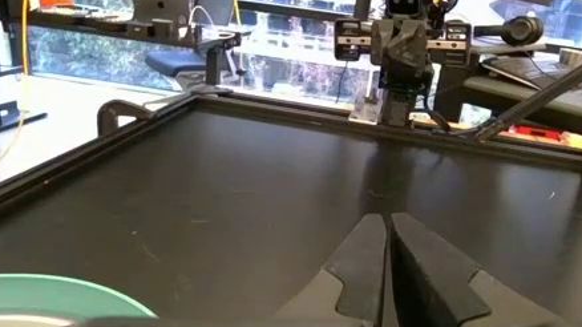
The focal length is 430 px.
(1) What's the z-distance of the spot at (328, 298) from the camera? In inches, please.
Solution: 2.5in.
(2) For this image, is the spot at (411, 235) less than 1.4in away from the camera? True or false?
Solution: False.
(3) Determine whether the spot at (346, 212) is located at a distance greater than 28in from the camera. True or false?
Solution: False.
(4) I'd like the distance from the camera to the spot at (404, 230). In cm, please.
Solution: 9.1cm.
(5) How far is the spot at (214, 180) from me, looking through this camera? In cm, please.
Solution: 53.0cm.
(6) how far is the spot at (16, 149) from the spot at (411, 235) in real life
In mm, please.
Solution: 2825mm.
